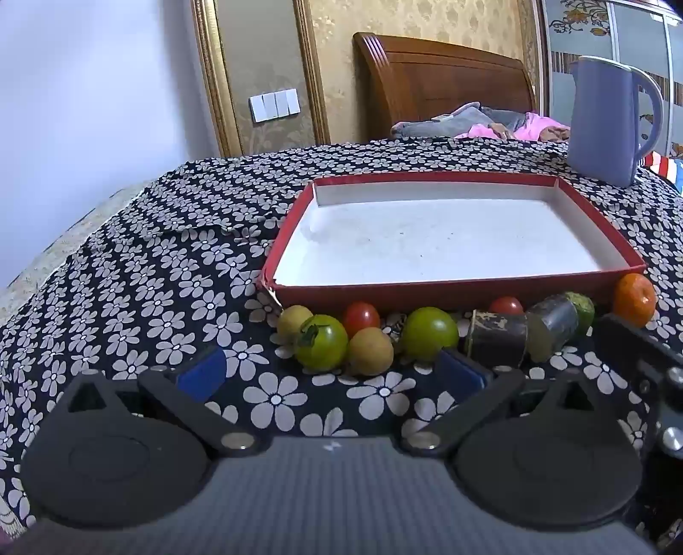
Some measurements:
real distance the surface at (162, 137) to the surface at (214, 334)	88.8 cm.
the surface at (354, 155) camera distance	56.9 cm.
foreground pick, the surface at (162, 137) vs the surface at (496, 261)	The surface at (496, 261).
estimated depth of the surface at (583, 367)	14.5 cm.
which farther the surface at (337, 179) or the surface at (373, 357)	The surface at (337, 179).
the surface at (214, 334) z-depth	21.9 cm.
